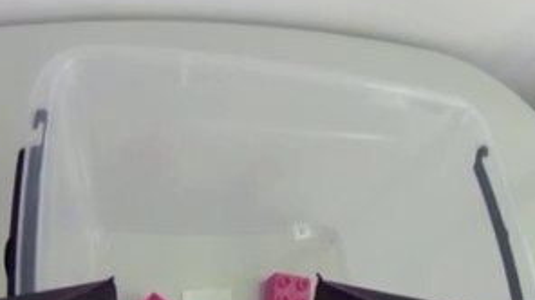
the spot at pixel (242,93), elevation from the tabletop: 16.2 centimetres.
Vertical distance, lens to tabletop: 32.1 centimetres.
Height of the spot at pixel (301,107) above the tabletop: 15.6 centimetres.
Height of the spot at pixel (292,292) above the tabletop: 1.9 centimetres.
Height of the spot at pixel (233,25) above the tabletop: 0.0 centimetres.
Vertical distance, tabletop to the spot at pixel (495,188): 16.7 centimetres.
